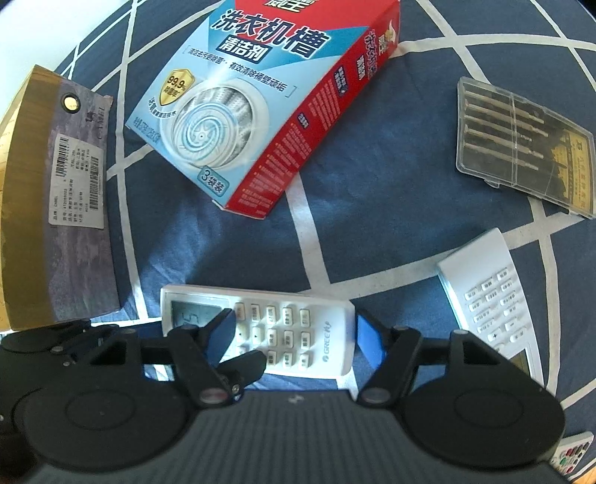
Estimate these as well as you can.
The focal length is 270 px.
Estimate the true distance between the spot at 452,48 and the spot at 115,300.
Approx. 34.8 cm
Nearer to camera: the spot at 115,300, or the spot at 452,48?
The spot at 452,48
i need the depth for the spot at 515,200
Approx. 13.2 cm
Distance from camera to the spot at 446,313: does it exceed 24 cm? Answer yes or no.
No
